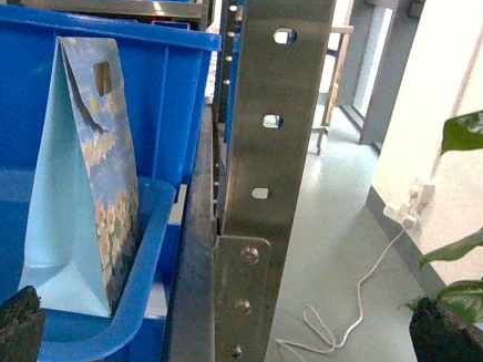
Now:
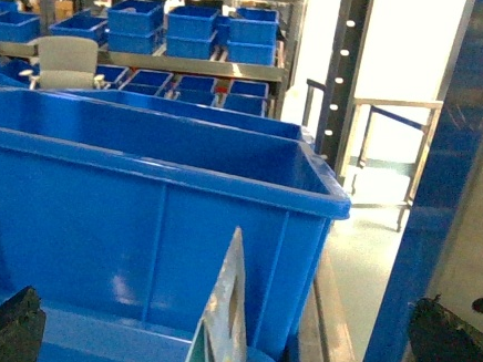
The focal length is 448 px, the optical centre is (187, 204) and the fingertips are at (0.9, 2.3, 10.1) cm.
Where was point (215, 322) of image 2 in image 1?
[75, 55]
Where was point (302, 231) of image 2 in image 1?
[183, 70]
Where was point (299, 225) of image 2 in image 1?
[180, 63]
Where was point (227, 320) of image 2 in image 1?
[93, 74]
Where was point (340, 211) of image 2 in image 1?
[212, 42]
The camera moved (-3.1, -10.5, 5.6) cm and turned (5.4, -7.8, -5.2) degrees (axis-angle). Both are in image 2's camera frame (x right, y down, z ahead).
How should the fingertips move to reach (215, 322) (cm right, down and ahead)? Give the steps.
In image 1: (75, 55)
Lens distortion: small
Without the rotation = (75, 55) rotated by (-5.4, 7.8, 5.2) degrees = (151, 97)
Shift in y = 97 − 322 = -225 px
Pixels from centre = 97 − 204 = -107 px
Depth = (focal length × move down − pixels from centre × move ahead) / shift = (448 × (-10.5) − (-107) × 5.6) / (-225) = (-4704 − (-599.2)) / (-225) = -4104.8 / (-225) = 18.2 cm
Right of the camera = (x − centre x) × depth / focal length = (215 − 187) × 18.2 / 448 = 1.1 cm
Down from the camera = (y − centre y) × depth / focal length = (322 − 204) × 18.2 / 448 = 4.8 cm
Offset = (right, down, depth) − fingertips = (1.1, 4.8, 18.2) − (0.9, 2.3, 10.1) = (0.2, 2.5, 8.1) cm
Is that point where the fingertips would close? no
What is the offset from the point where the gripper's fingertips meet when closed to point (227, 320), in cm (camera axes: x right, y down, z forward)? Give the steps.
In image 1: (93, 74)
Lens distortion: small
Without the rotation = (93, 74) rotated by (-5.4, 7.8, 5.2) degrees = (166, 116)
Shift in y = 116 − 320 = -204 px
Pixels from centre = 116 − 204 = -88 px
Depth = (focal length × move down − pixels from centre × move ahead) / shift = (448 × (-10.5) − (-88) × 5.6) / (-204) = (-4704 − (-492.8)) / (-204) = -4211.2 / (-204) = 20.6 cm
Right of the camera = (x − centre x) × depth / focal length = (227 − 187) × 20.6 / 448 = 1.8 cm
Down from the camera = (y − centre y) × depth / focal length = (320 − 204) × 20.6 / 448 = 5.3 cm
Offset = (right, down, depth) − fingertips = (1.8, 5.3, 20.6) − (0.9, 2.3, 10.1) = (0.9, 3.0, 10.5) cm
Is that point where the fingertips would close? no
